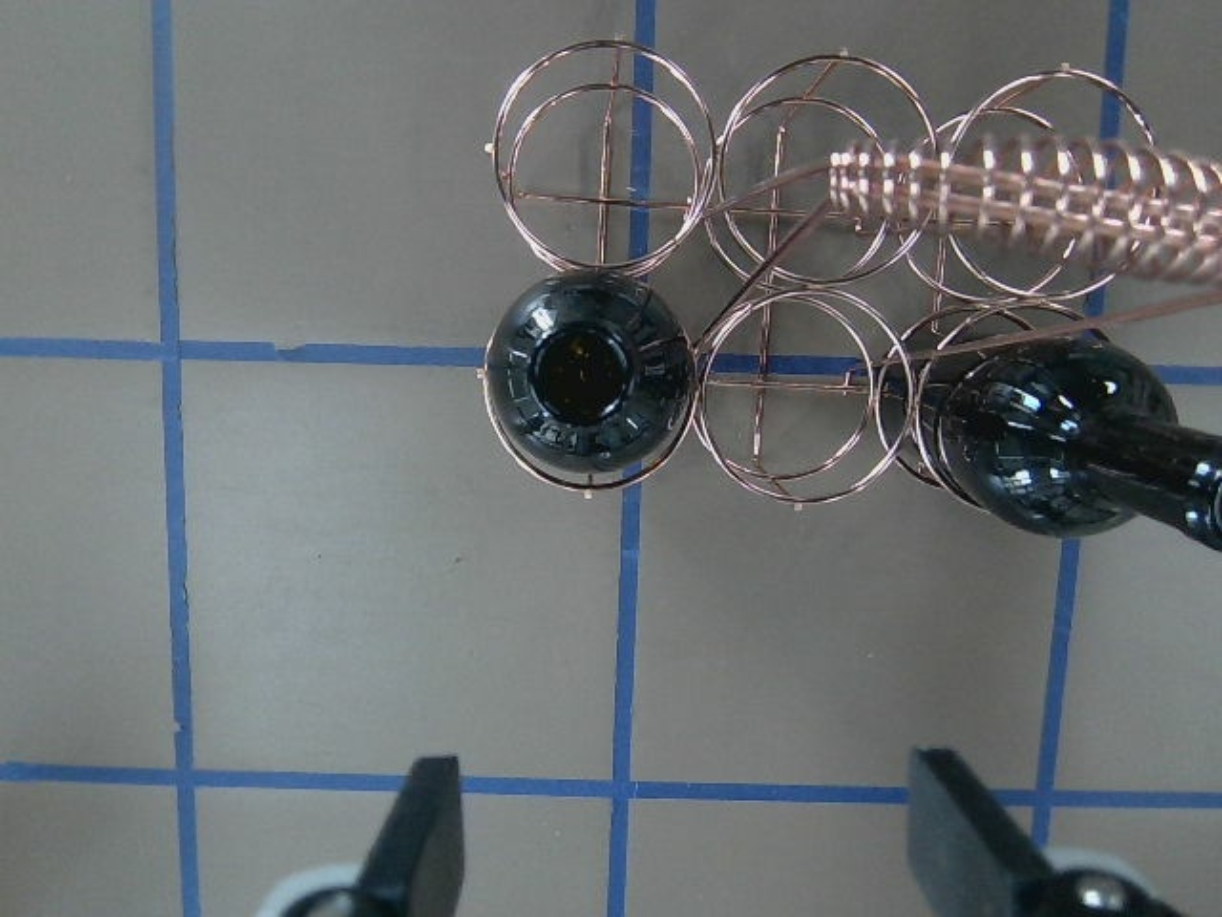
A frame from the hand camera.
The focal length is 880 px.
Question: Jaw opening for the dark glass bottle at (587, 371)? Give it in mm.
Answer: The dark glass bottle at (587, 371): about 73 mm.

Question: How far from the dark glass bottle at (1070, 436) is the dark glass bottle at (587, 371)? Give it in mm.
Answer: Around 170 mm, point to point.

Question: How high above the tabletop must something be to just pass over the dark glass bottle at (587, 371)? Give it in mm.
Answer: It reaches 255 mm.

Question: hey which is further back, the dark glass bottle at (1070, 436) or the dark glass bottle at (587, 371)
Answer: The farther one is the dark glass bottle at (1070, 436).

